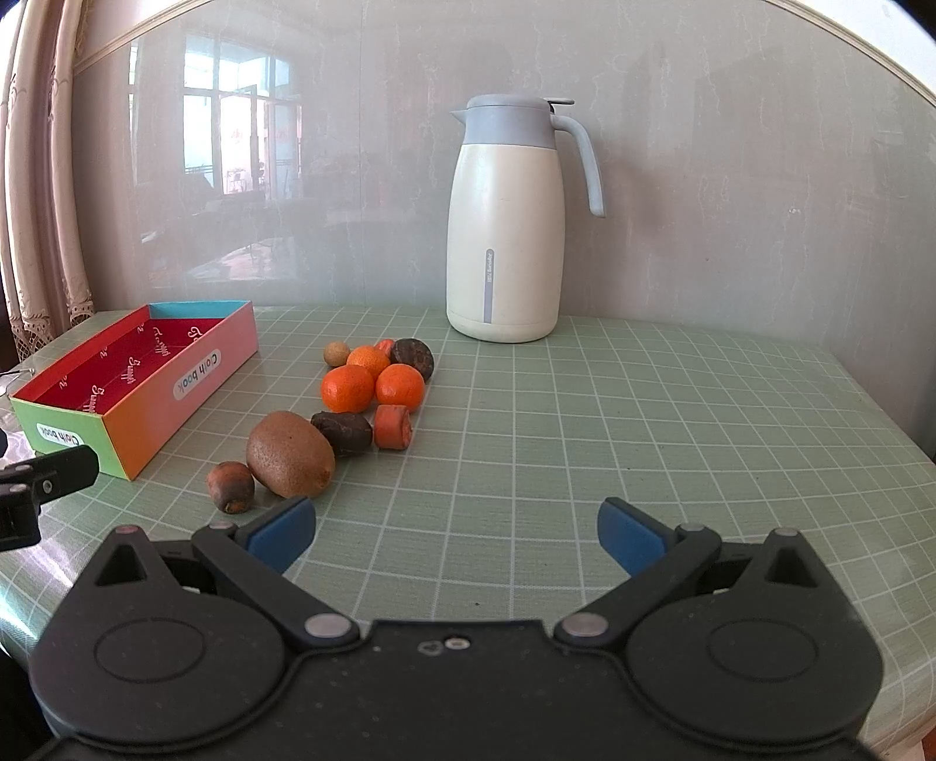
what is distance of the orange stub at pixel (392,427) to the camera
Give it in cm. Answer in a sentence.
From where the picture was taken, the orange stub at pixel (392,427) is about 28.8 cm away.

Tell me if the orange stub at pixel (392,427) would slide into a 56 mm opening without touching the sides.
Yes.

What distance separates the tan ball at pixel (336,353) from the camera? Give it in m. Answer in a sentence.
In camera coordinates, the tan ball at pixel (336,353) has a depth of 0.403 m.

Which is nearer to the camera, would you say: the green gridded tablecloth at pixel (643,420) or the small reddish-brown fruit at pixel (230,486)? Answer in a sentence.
When the green gridded tablecloth at pixel (643,420) and the small reddish-brown fruit at pixel (230,486) are compared by distance to the camera, the closer is the small reddish-brown fruit.

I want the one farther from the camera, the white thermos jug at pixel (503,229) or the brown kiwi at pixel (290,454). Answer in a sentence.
As for the white thermos jug at pixel (503,229) and the brown kiwi at pixel (290,454), the farther away is the white thermos jug.

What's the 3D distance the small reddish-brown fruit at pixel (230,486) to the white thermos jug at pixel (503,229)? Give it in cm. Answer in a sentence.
A straight line from the small reddish-brown fruit at pixel (230,486) to the white thermos jug at pixel (503,229) would be 33.1 cm long.

